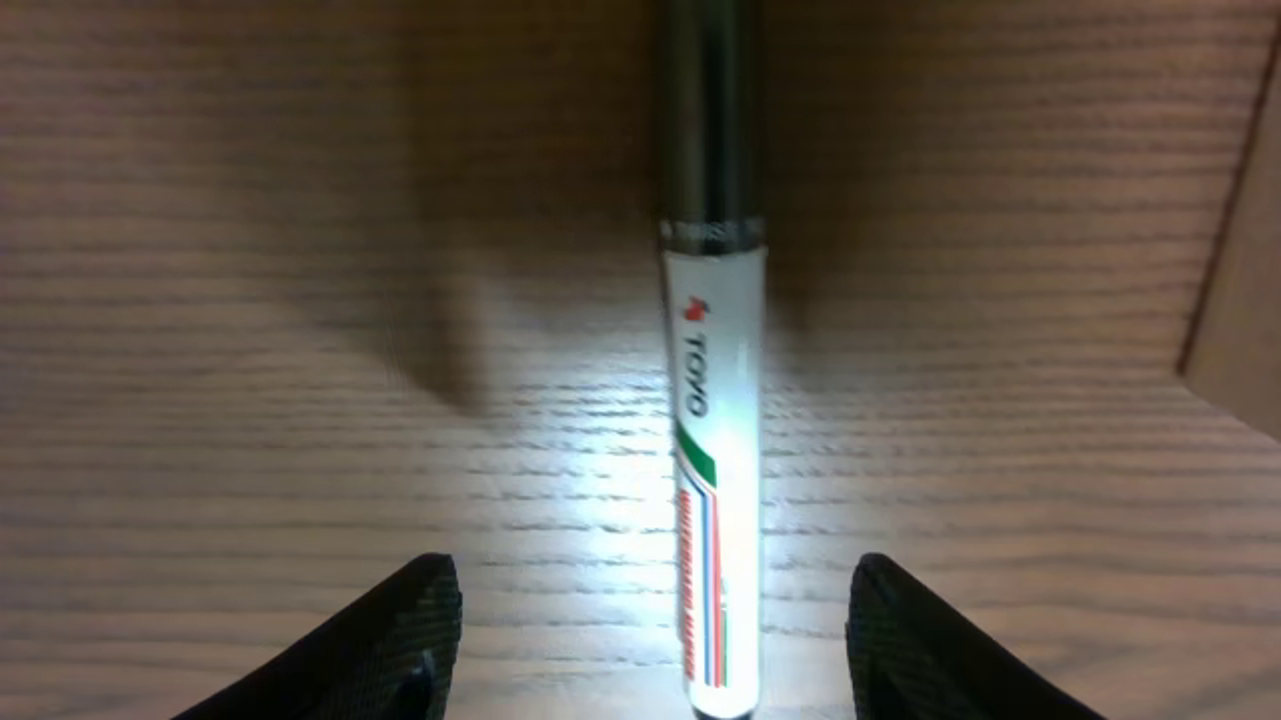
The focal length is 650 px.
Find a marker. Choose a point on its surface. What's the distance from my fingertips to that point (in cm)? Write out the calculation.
Where the fingertips would meet: at (639, 589), depth ≈ 9.5 cm
Marker: at (709, 227), depth ≈ 9.4 cm
Ahead = object depth − fingertip depth = 9.4 − 9.5 = -0.1 cm
Right of the fingertips ≈ 1.0 cm
Down from the fingertips ≈ -5.3 cm
Distance = √(ahead² + right² + down²) = √((-0.1)² + 1.0² + (-5.3)²) = 5.4 cm
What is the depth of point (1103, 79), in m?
0.097
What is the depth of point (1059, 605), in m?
0.138
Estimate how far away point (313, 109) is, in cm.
9.6
